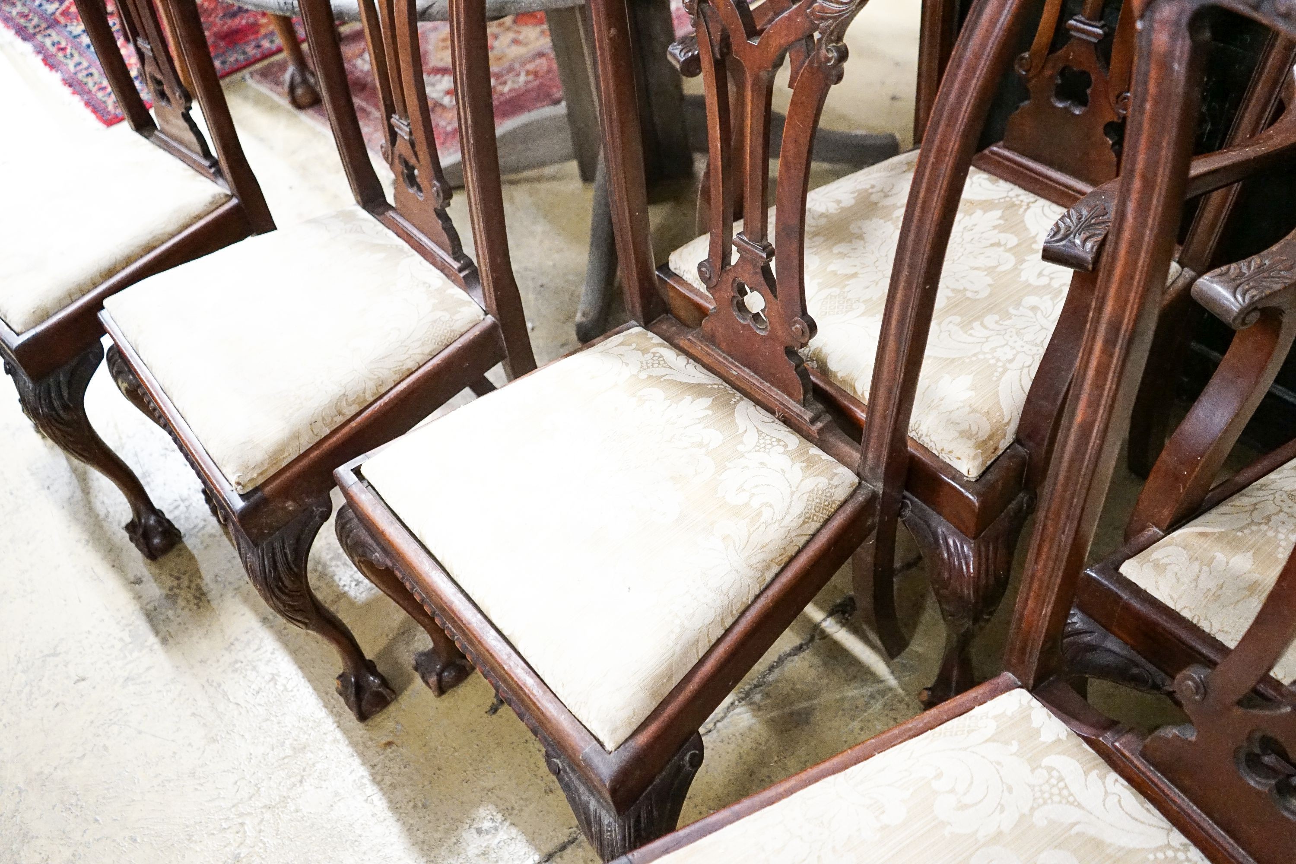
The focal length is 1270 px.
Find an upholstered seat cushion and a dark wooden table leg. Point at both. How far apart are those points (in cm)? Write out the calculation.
Upholstered seat cushion: at (966, 302), depth ≈ 160.6 cm
Dark wooden table leg: at (598, 263), depth ≈ 253.3 cm
Difference across the image ≈ 52.8 cm
Depth difference = 253.3 - 160.6 = 92.7 cm
Distance = sqrt(difference across the image^2 + depth difference^2) = sqrt(52.8^2 + 92.7^2) = 106.7 cm
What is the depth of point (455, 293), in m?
1.803
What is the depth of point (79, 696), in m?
2.060
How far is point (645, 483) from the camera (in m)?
1.486
